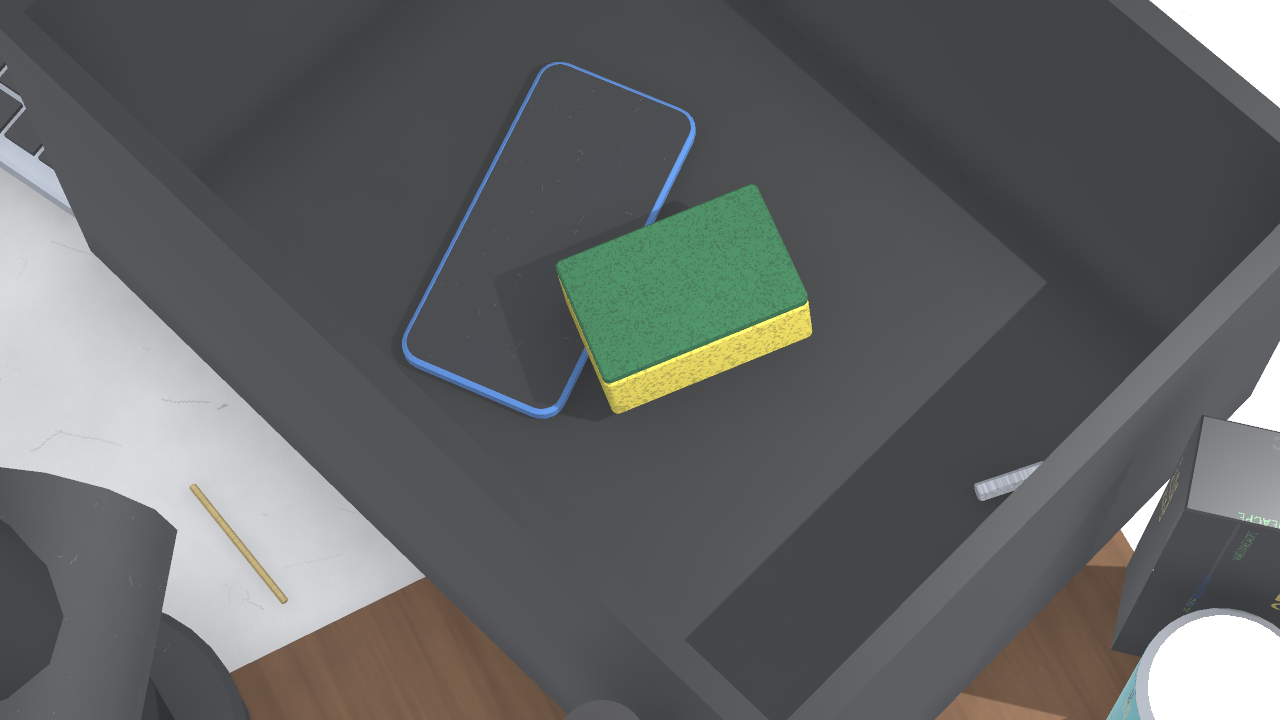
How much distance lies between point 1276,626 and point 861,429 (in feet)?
0.658

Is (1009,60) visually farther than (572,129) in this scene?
No

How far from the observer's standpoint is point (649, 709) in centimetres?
106.9

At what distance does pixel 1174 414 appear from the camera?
3.633 feet

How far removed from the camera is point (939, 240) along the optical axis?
128.1cm

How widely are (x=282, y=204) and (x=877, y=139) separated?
260 mm

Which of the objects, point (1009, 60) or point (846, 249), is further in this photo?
point (846, 249)

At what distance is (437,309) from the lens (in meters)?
1.262

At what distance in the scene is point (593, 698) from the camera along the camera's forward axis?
1139 millimetres

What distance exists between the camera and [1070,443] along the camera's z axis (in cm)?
101.8

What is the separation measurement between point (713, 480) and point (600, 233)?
0.391 ft

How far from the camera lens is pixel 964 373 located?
1.259m

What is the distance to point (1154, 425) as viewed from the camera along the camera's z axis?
1.085 meters

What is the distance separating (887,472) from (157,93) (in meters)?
0.339

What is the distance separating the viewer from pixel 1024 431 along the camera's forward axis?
4.100ft

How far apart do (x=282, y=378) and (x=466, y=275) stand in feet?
0.456

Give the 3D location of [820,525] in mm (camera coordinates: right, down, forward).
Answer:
(75, 69, 1235)

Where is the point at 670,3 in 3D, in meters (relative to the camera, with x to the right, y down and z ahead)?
(0.014, -0.158, 1.323)

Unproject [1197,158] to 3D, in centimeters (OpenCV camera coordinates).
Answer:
(20.9, -7.5, 111.5)

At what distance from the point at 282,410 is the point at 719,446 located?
0.184m
